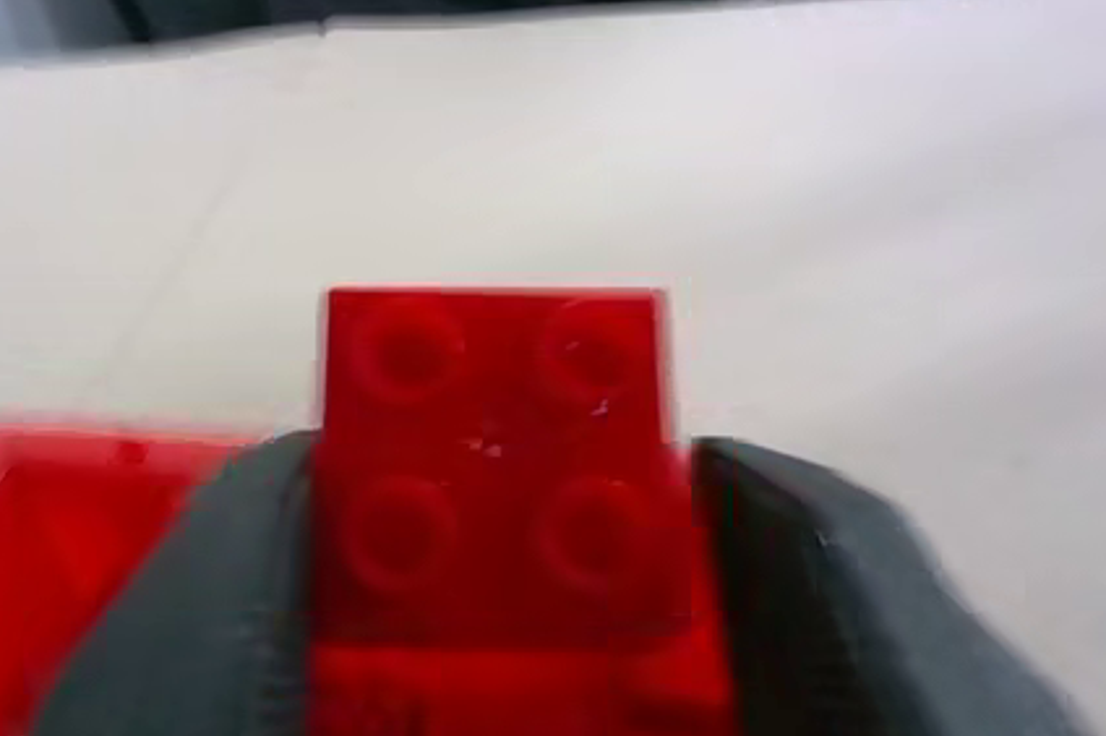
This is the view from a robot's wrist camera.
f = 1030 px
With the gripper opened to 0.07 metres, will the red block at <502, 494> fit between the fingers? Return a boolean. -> true
